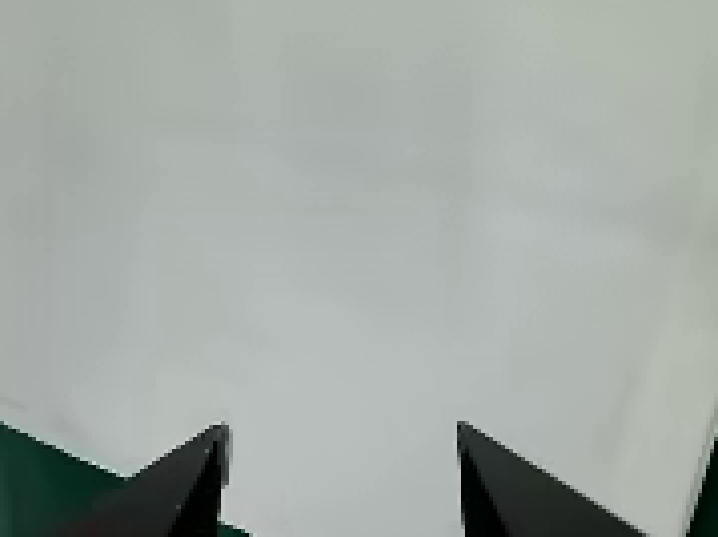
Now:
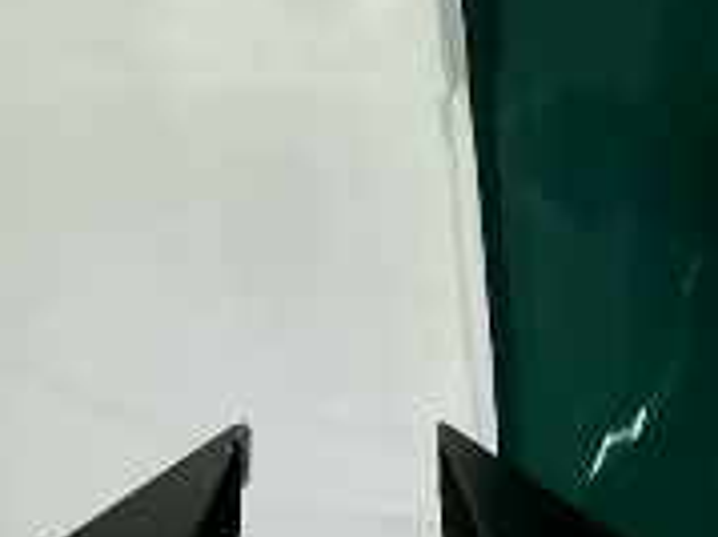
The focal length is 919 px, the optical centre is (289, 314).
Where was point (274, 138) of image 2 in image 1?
out of view
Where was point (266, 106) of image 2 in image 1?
out of view
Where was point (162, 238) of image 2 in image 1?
out of view
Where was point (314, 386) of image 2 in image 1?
[552, 24]
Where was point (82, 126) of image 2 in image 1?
out of view
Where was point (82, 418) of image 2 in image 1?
[240, 74]
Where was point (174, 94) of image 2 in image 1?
out of view
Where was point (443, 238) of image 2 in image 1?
out of view
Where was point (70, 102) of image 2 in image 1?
out of view
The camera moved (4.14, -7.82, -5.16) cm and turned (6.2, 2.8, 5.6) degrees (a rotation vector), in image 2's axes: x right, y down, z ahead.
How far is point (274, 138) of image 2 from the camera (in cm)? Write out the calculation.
Same point in image 1: out of view, so can't triangulate
Depth by eye ≈ 27.6 cm
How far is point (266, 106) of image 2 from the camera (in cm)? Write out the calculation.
Same point in image 1: out of view, so can't triangulate
Depth by eye ≈ 27.3 cm
